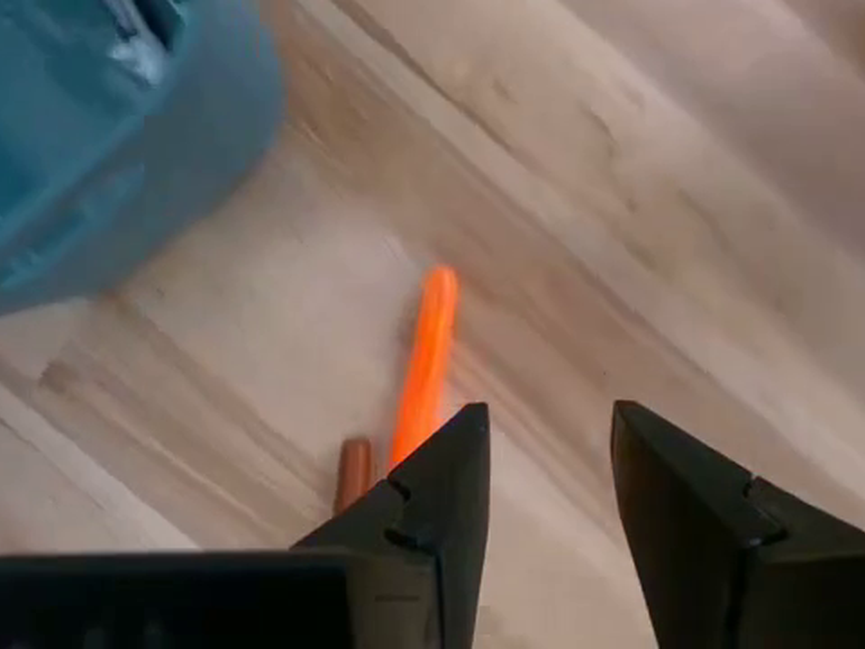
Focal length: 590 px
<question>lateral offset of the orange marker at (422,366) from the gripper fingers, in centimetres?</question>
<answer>Just about 4 centimetres left.</answer>
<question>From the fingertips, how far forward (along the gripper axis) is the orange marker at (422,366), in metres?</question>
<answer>0.08 metres more.</answer>
